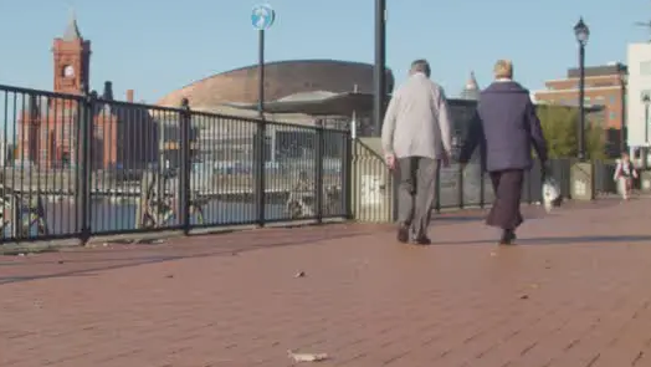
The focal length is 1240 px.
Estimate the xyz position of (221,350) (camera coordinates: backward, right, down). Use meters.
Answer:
(-5.25, -0.44, 0.71)

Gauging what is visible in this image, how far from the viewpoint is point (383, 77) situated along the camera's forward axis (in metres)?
17.4

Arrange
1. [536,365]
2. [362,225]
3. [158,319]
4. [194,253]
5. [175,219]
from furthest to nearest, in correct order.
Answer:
[362,225]
[175,219]
[194,253]
[158,319]
[536,365]

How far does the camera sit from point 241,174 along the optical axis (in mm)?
15533

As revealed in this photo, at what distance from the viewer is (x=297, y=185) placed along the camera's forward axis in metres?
16.9

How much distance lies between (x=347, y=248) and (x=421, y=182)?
3.42ft

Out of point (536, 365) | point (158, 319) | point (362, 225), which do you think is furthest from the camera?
point (362, 225)

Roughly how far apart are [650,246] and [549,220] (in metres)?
6.61

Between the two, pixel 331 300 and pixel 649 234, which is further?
pixel 649 234

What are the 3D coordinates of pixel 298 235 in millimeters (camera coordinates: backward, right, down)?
(-14308, -317, 598)

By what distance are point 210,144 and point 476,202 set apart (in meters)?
11.1

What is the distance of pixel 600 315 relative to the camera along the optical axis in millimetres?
6730

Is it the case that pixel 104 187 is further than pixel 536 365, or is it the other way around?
pixel 104 187

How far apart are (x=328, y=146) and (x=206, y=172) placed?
365 centimetres

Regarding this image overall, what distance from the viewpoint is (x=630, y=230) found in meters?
16.3

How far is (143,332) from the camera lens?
18.8 ft

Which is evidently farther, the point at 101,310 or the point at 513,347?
the point at 101,310

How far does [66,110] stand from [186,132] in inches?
95.4

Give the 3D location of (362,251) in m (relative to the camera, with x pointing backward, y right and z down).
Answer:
(-11.44, 0.32, 0.62)

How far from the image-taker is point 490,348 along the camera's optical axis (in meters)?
5.44

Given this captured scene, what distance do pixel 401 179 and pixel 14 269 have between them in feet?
15.2

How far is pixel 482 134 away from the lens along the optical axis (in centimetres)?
1259

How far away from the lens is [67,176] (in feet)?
38.3
